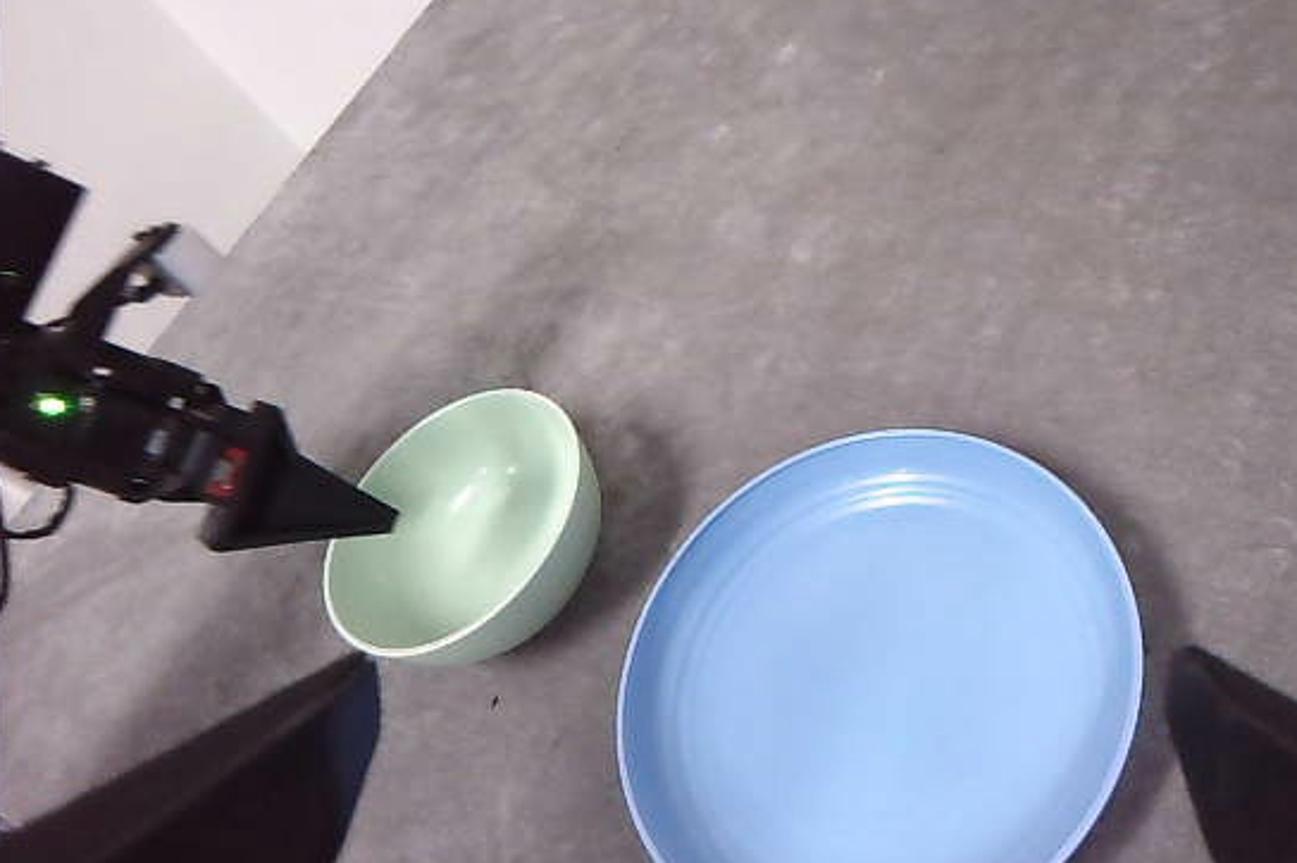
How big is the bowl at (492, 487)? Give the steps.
Physical span ≈ 13.4 cm
Opposite edges: (356, 646), (574, 429)
Span in pixels = √((574 − 356)² + (646 − 429)²) = 308 px
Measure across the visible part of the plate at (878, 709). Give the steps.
Physical span ≈ 19.4 cm
Opposite edges: (621, 694), (1138, 694)
Span in pixels = 1138 − 621 = 517 px
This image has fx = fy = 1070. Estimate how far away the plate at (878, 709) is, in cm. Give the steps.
Depth = focal length × physical span / span in pixels = 1070 × 19.4 / 517 = 40.2 cm
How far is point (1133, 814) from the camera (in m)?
0.351
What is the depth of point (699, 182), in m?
0.647
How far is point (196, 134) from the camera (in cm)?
130.8
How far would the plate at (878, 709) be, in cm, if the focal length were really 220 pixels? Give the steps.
Depth = focal length × physical span / span in pixels = 220 × 19.4 / 517 = 8.3 cm
